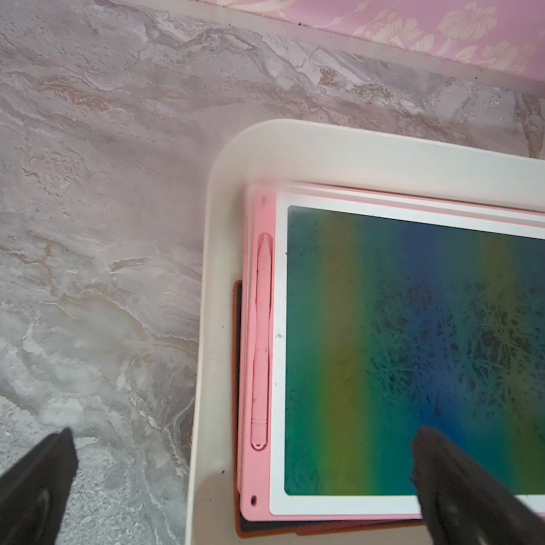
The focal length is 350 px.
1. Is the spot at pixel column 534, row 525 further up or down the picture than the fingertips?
down
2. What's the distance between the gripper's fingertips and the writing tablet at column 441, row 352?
0.217 m
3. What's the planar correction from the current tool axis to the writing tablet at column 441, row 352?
0.144 m to the right; 0.092 m down
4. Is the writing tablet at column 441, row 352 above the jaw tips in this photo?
yes
